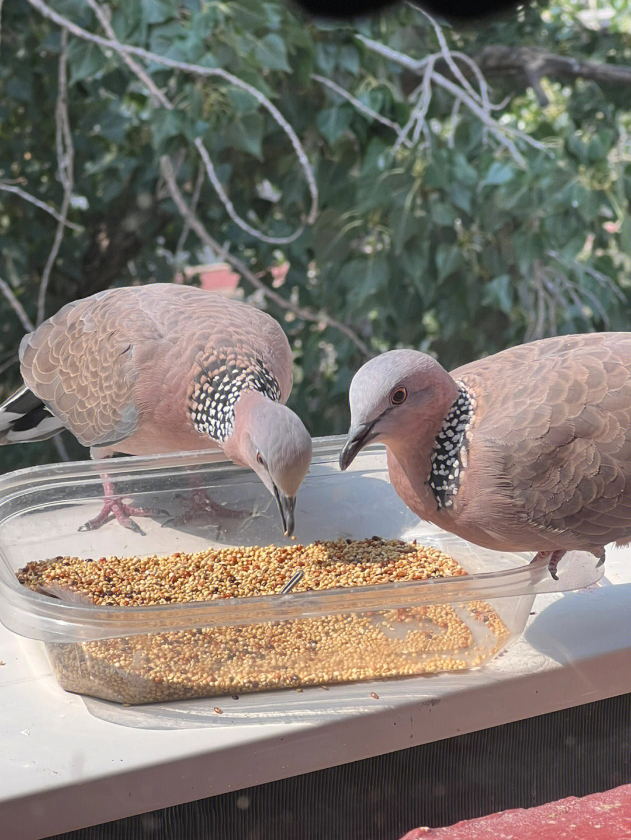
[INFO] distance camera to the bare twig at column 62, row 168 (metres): 0.985
